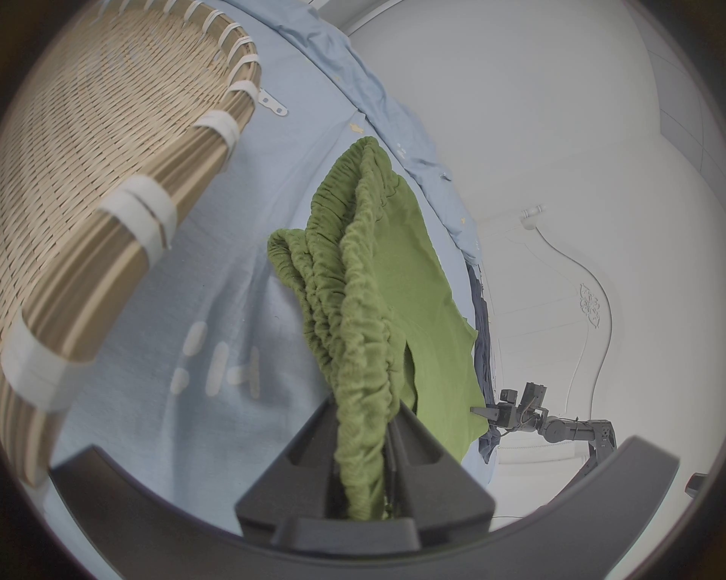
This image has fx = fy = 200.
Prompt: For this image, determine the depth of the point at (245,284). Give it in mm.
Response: 100 millimeters

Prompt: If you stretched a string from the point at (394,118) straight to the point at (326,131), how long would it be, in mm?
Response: 311 millimeters

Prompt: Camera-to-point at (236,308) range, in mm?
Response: 92 millimeters

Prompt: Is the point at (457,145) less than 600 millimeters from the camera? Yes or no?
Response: No

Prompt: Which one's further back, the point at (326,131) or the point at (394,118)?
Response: The point at (394,118)

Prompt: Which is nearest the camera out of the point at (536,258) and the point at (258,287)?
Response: The point at (258,287)

